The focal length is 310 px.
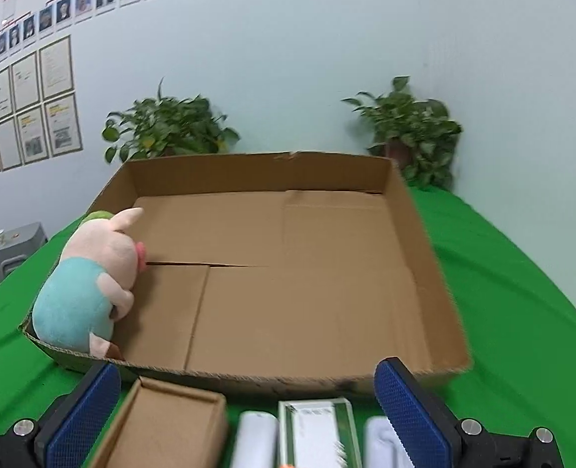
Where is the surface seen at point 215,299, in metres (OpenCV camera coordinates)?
(-0.084, 0.076, 0.347)

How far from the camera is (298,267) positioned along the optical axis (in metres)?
0.394

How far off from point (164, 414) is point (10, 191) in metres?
2.075

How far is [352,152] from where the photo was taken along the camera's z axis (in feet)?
4.483

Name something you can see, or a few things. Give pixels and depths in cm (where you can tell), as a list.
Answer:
- long green-and-white box [318,464]
- small open carton [154,454]: 16.1 cm
- shallow box [295,285]: 37.0 cm
- pig [87,290]: 24.4 cm

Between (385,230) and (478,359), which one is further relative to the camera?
(385,230)

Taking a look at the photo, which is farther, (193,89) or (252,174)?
(193,89)

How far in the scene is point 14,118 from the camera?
3.860ft

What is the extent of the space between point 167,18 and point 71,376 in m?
1.455

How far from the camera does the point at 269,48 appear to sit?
45.54 inches

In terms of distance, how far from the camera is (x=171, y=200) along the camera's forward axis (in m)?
0.506

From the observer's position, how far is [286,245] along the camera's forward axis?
0.425m

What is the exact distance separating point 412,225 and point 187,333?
12.88 inches

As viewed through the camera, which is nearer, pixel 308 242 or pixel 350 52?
pixel 308 242

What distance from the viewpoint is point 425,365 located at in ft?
0.931

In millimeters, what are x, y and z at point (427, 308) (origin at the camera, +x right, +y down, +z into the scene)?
(168, 82, 330)

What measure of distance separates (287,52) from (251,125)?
0.377 m

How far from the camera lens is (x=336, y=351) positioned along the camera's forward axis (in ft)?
0.982
